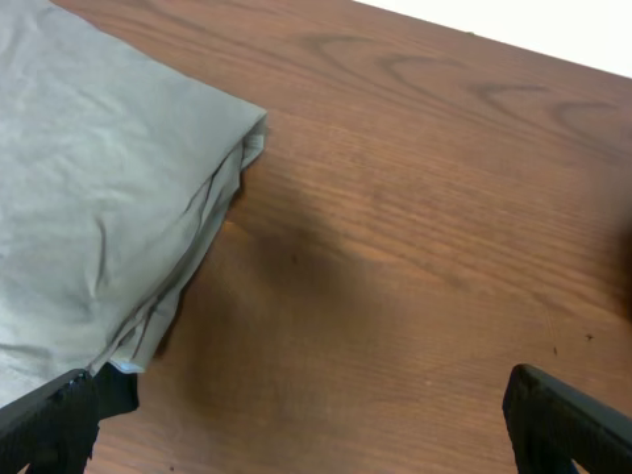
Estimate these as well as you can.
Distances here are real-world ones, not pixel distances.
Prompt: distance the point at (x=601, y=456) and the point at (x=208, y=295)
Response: 27.2 cm

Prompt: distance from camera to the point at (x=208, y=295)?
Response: 31.0 cm

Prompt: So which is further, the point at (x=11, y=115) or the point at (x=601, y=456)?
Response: The point at (x=11, y=115)

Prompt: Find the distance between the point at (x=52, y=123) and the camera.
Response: 25.9 cm

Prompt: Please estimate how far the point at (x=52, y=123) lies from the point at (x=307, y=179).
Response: 20.0 cm

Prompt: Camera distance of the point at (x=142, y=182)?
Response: 26.1 cm

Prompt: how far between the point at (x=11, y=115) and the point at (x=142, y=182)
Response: 9.1 cm

